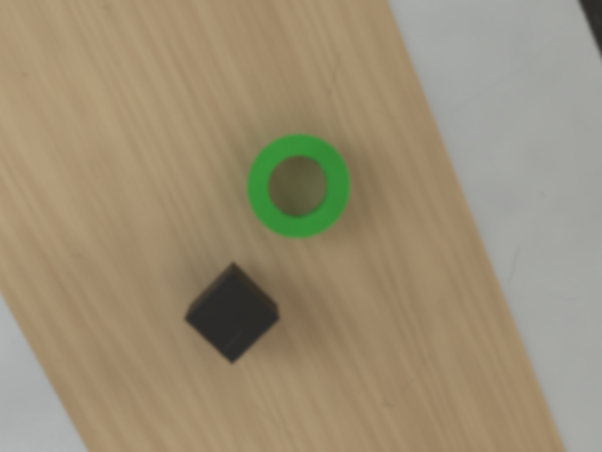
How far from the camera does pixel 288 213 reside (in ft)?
1.225

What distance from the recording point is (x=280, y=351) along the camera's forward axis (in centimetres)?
38.1

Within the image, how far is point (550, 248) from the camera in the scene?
0.387 metres

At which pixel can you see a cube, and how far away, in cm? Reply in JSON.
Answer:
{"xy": [232, 313], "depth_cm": 34.1}

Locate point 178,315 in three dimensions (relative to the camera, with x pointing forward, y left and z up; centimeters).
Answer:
(37.5, 6.9, -5.1)

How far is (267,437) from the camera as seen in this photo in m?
0.386

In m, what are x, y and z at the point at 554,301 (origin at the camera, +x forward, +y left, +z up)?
(0.391, -0.143, -0.044)

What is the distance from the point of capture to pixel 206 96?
36.4cm

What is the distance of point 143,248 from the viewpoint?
0.370 meters

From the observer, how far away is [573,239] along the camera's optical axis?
38.8 centimetres

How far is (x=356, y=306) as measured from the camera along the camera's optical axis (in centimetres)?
38.1
